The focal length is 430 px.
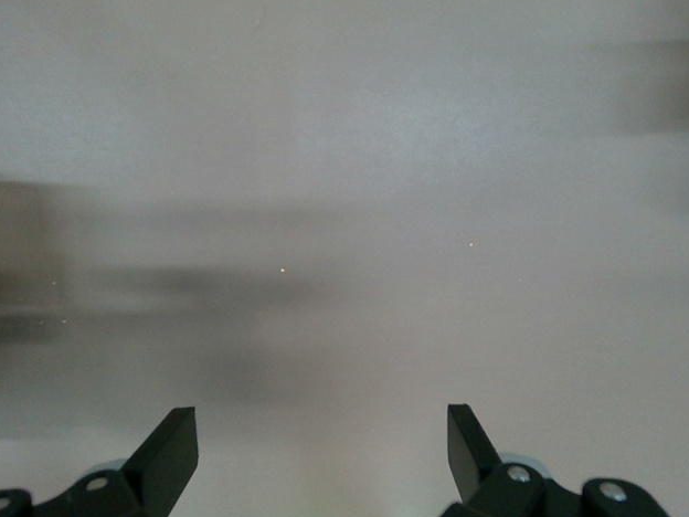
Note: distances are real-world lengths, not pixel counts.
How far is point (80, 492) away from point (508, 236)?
0.52 meters

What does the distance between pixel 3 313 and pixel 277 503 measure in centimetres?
47.7

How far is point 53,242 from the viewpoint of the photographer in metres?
0.57

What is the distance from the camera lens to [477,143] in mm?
517

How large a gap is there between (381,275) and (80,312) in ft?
1.37

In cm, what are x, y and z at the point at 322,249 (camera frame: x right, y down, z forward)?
(-2.8, -1.2, 55.5)

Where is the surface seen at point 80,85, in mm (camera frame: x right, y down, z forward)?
(-322, -211, 521)

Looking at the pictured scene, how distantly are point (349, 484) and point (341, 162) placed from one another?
467mm

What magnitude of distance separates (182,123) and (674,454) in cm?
81.0

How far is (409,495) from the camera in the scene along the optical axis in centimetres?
63.5

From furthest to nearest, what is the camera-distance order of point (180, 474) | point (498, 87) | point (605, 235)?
point (605, 235), point (498, 87), point (180, 474)

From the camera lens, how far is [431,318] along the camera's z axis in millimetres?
570

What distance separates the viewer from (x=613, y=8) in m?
0.48

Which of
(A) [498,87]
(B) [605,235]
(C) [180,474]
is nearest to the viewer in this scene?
(C) [180,474]

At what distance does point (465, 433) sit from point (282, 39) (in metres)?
0.50

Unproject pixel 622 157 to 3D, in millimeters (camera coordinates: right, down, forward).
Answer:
(340, -124, 513)

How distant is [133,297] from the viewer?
1.907ft

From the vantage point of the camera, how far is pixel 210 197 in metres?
0.55

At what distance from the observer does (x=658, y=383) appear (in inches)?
22.74

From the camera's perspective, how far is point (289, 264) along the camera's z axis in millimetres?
561

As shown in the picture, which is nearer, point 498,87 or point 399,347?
point 498,87

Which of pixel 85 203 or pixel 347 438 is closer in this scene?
pixel 85 203

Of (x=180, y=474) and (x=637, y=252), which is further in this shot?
(x=637, y=252)
